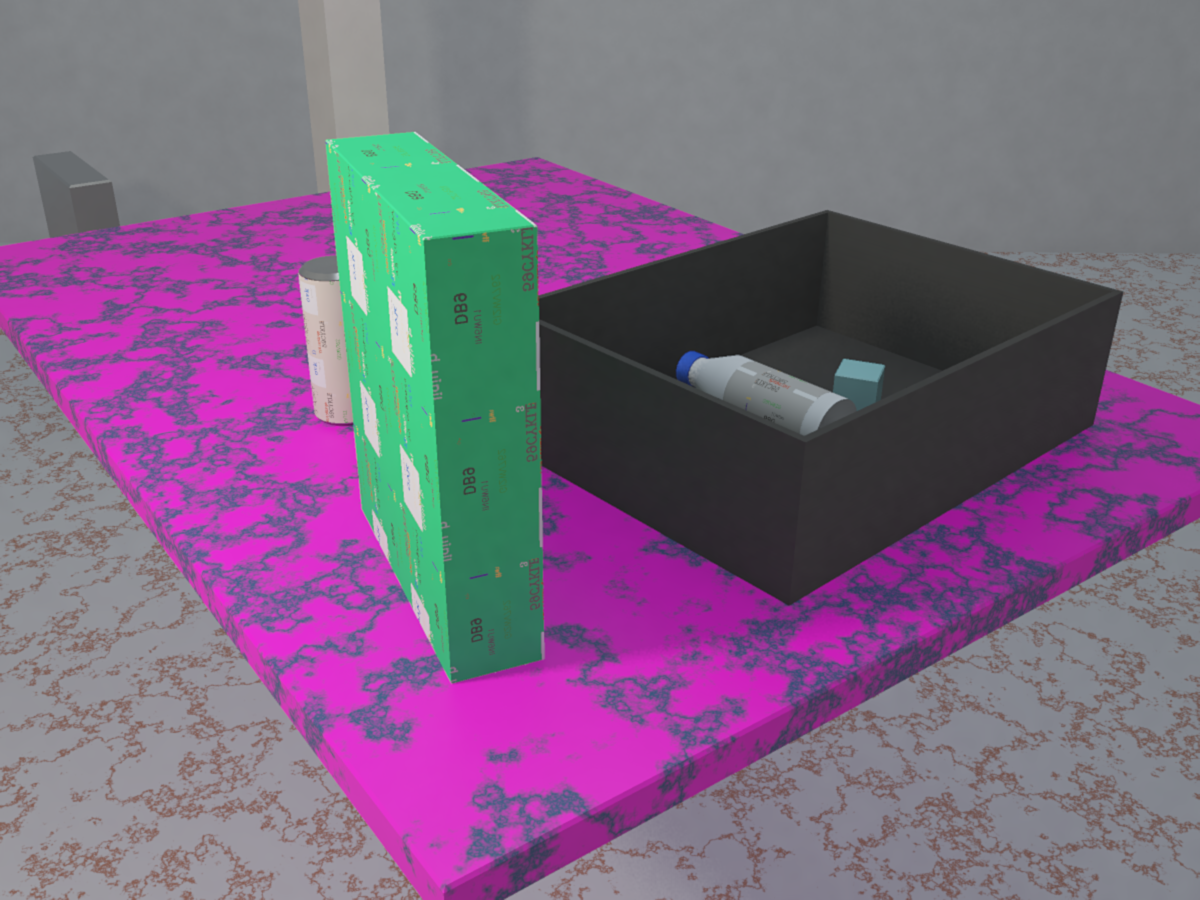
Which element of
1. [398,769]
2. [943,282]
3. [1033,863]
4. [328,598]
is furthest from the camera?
[1033,863]

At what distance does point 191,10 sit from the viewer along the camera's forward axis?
340.3 centimetres

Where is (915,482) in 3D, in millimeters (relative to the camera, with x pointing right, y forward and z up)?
(220, 829, -23)

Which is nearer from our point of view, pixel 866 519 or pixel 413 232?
pixel 413 232

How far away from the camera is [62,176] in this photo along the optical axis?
238.8 cm

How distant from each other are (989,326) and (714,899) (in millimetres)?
816

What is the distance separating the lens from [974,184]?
363.1 centimetres

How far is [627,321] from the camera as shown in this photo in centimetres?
100.5

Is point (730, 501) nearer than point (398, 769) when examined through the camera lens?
No

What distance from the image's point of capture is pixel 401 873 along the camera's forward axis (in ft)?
4.936

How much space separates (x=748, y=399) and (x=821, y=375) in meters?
0.158

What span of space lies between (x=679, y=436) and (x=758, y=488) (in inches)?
2.84

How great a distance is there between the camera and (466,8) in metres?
3.398

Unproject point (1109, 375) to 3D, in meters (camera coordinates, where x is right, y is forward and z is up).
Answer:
(0.473, 1.101, 0.069)

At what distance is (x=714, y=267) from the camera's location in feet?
3.468

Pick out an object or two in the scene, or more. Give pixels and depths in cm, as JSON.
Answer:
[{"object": "box", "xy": [445, 392], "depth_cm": 61.2}, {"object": "bottle", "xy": [764, 391], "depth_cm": 94.9}]

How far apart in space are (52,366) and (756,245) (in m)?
0.660

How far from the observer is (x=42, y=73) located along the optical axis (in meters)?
3.486
